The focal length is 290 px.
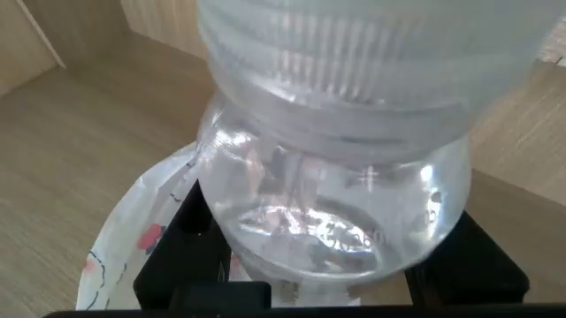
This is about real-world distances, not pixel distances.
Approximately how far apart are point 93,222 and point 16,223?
0.083 metres

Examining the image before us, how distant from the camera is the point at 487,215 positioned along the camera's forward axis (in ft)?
1.288

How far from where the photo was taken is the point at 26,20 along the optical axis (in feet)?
1.369

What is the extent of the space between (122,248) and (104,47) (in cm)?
43.1

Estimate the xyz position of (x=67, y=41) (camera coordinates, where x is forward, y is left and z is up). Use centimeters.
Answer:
(47.2, 36.0, 19.1)

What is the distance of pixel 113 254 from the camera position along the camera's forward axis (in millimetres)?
262

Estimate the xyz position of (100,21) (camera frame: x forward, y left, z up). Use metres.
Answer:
(0.507, 0.327, 0.241)

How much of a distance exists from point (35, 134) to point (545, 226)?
28.21 inches

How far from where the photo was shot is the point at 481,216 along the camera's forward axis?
389 millimetres

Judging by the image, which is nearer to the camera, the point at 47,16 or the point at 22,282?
the point at 22,282

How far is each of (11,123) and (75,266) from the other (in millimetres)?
262

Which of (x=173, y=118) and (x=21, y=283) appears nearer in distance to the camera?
(x=21, y=283)

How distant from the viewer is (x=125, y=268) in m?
0.263

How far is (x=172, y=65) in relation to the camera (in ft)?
1.680

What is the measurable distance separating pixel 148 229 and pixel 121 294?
0.062m

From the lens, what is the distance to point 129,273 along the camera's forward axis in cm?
26.3

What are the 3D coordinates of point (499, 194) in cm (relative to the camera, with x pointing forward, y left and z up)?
(39.8, -30.1, -5.4)

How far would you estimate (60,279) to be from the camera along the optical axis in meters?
0.290

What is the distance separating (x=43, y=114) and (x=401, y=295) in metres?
0.545

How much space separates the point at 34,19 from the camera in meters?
0.423
